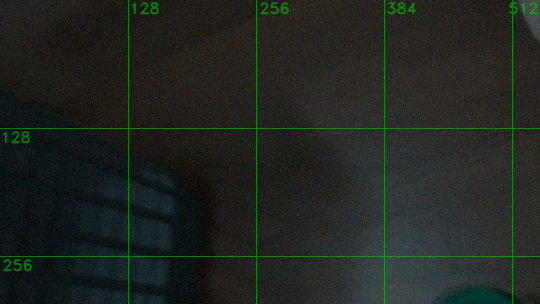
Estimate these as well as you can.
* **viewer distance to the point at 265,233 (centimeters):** 54.2
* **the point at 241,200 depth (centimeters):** 58.0
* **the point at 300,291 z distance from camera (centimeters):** 49.2
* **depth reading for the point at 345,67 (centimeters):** 54.0
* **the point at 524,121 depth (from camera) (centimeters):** 39.6
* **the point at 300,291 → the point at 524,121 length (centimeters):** 25.2
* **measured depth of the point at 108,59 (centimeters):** 78.0
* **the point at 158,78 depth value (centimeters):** 75.9
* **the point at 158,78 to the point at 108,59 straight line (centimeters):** 8.0
